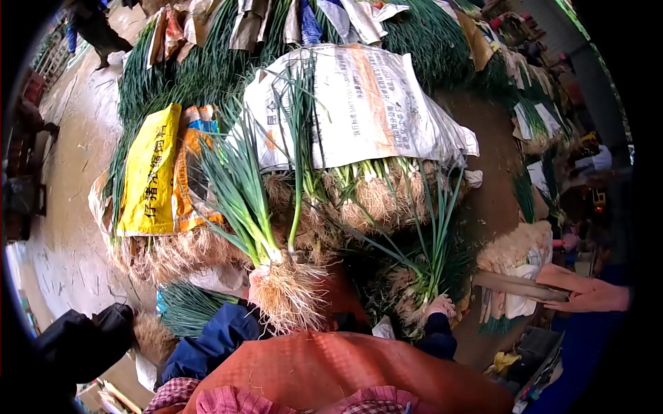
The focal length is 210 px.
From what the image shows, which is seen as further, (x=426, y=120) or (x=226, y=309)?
(x=426, y=120)

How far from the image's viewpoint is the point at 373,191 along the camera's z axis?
543mm

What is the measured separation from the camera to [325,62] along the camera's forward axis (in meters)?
0.654

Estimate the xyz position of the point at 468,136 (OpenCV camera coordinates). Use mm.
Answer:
(657, -272, 792)

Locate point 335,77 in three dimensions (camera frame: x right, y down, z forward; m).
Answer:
(0.032, -0.390, 0.624)

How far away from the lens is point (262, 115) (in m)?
0.639

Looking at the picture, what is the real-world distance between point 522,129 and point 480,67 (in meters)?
1.111

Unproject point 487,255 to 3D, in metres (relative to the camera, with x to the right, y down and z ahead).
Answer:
(1.389, 0.525, 1.380)

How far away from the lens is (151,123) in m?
0.602

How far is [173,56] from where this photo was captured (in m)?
0.878

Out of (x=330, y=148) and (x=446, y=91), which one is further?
(x=446, y=91)

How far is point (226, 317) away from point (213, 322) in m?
0.044

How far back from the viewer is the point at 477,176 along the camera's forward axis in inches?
50.50

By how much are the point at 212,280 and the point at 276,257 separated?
928 millimetres

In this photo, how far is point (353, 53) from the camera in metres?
0.682

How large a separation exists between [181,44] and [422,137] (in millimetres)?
1473

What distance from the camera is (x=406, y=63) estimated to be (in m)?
0.717

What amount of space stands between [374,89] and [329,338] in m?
0.670

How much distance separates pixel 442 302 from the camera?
0.465 m

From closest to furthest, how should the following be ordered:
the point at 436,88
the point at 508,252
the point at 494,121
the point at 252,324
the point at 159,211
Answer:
the point at 252,324, the point at 159,211, the point at 508,252, the point at 436,88, the point at 494,121

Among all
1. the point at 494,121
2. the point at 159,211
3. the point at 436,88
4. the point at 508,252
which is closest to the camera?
the point at 159,211

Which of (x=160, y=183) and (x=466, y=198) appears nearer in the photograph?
(x=160, y=183)

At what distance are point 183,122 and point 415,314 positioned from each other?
109.9cm
